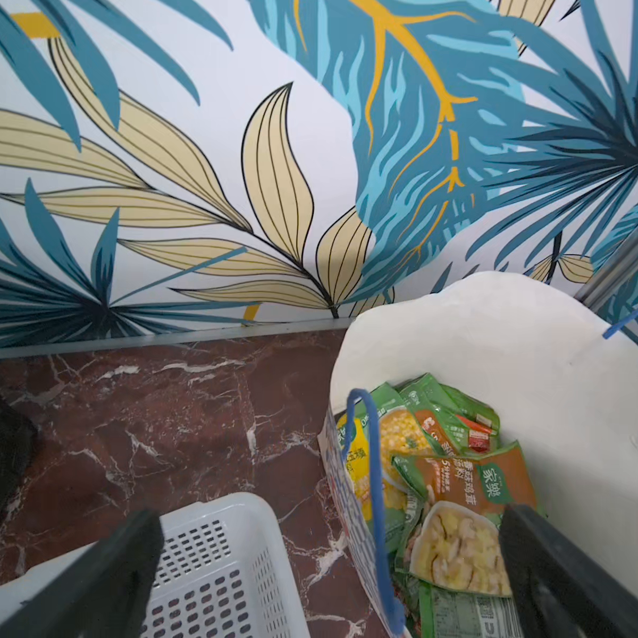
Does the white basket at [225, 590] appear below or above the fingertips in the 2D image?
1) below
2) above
1
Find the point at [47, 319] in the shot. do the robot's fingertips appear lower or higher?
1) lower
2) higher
1
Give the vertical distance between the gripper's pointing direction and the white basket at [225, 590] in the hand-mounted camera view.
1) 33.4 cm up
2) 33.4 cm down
2
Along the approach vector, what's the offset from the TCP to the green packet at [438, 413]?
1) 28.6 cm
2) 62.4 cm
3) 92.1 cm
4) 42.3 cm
1
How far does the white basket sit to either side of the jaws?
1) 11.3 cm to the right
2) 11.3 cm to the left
2
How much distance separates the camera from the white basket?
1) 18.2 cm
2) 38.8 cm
2
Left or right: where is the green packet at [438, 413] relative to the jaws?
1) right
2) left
1
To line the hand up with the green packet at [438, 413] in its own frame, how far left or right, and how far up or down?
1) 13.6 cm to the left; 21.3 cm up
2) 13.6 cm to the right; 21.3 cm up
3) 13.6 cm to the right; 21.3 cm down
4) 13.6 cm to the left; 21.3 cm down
3
